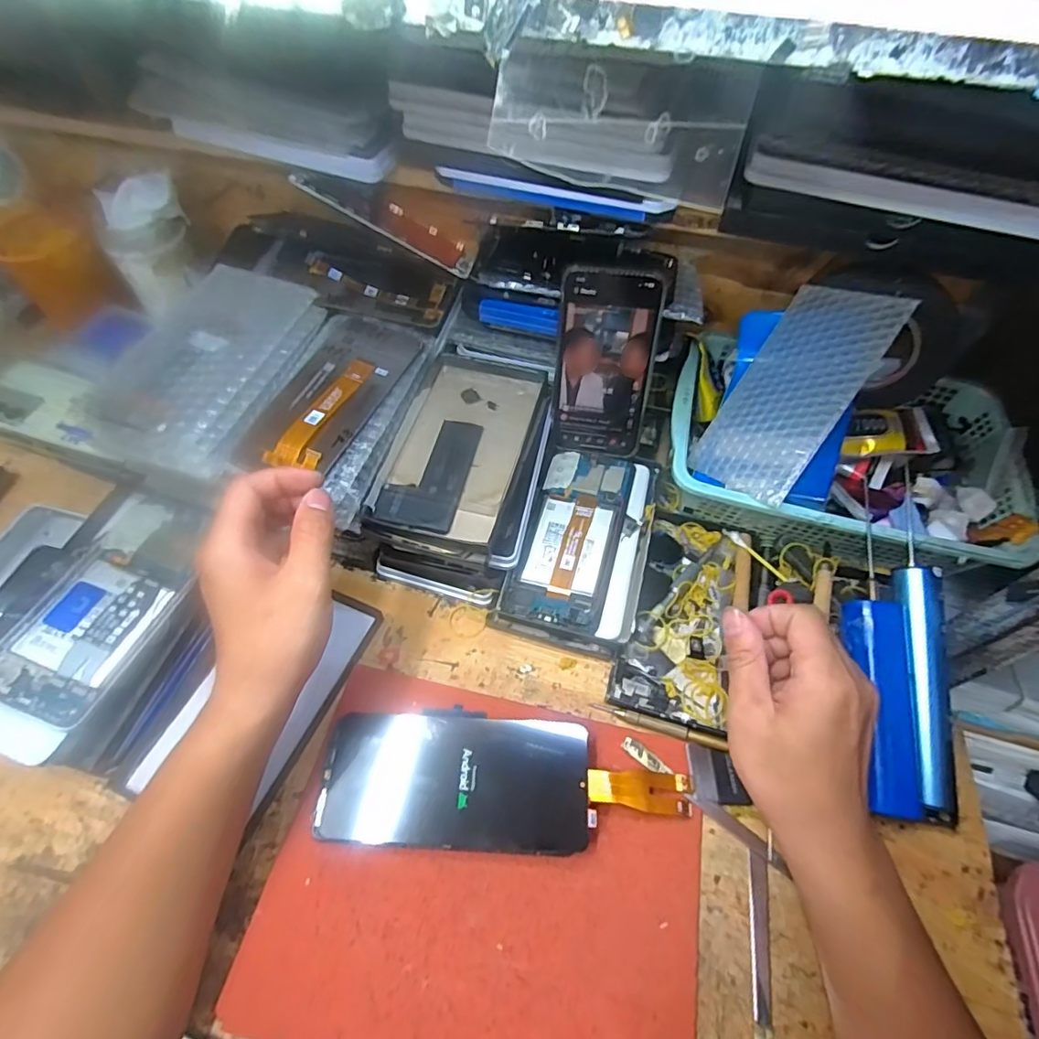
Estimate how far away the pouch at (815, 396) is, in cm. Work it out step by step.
Edges: (862, 292), (729, 490)
Physical span parallel to the image plane ≈ 18.2 cm
Span in the image = √((862 − 729)² + (490 − 292)²) = 239 px
Focal length ≈ 550 px
Depth = focal length × physical span / span in the image = 550 × 18.2 / 239 = 41.9 cm
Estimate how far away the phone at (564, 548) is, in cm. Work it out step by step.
Edges: (592, 456), (555, 638)
Physical span parallel to the image plane ≈ 15.0 cm
Span in the image = √((592 − 555)² + (638 − 456)²) = 186 px
Depth = focal length × physical span / span in the image = 550 × 15.0 / 186 = 44.4 cm
